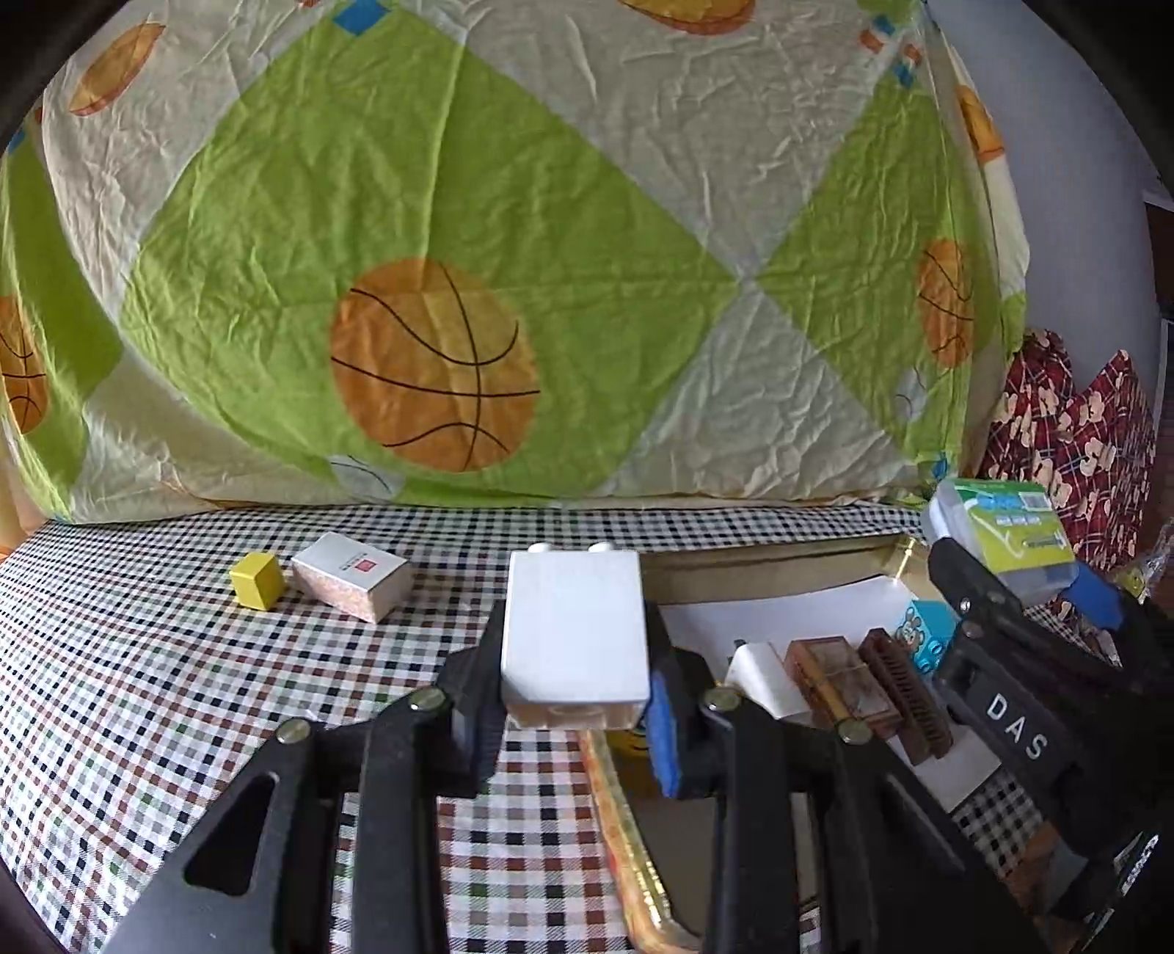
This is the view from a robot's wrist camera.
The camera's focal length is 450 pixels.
[request] Say someone nudges the brown comb at pixel x=927, y=737 straight away from the middle of the picture. Would it slide left or right?
[reply] right
[request] From the camera's view, the white block at pixel x=572, y=641 is on which side of the yellow cube at pixel x=258, y=581: left or right?
[reply] right
[request] Suppose a robot drags the small white carton at pixel x=365, y=581 a little to the left. Relative to the image, is that toward the centre or away from the centre?
[reply] away from the centre
[request] Moving the brown comb at pixel x=927, y=737 and the yellow cube at pixel x=258, y=581 only sideways so that one eclipses the other as seen from the camera, which does the eclipsing, the brown comb at pixel x=927, y=737 or the yellow cube at pixel x=258, y=581?
[reply] the brown comb
[request] If a pan meant to centre the yellow cube at pixel x=258, y=581 went the right way but far too far, which edge of the view would the yellow cube at pixel x=258, y=581 drift toward, left or right?
[reply] right
